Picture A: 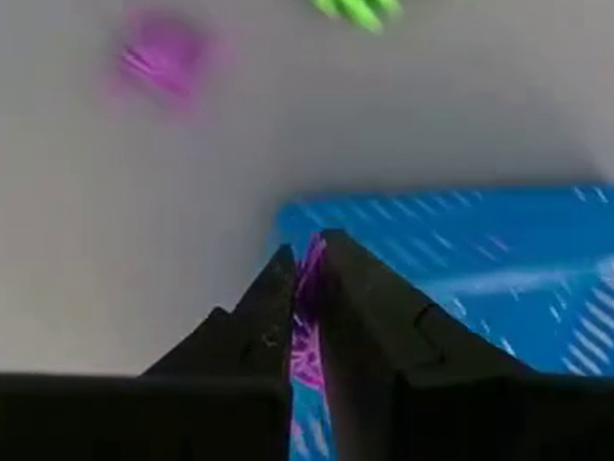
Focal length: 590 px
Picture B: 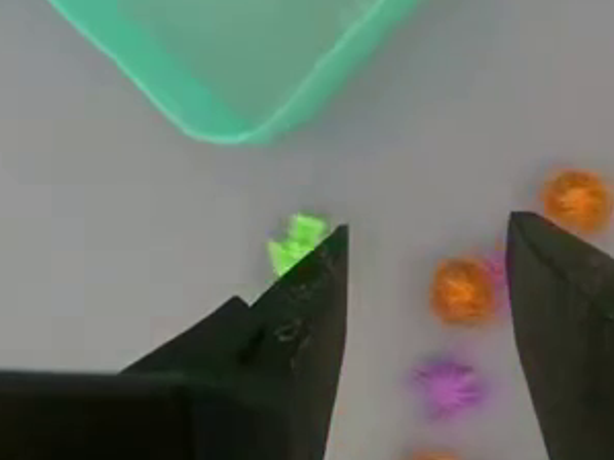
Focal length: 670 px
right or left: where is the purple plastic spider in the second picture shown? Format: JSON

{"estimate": "right"}

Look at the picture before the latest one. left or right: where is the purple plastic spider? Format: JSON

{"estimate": "left"}

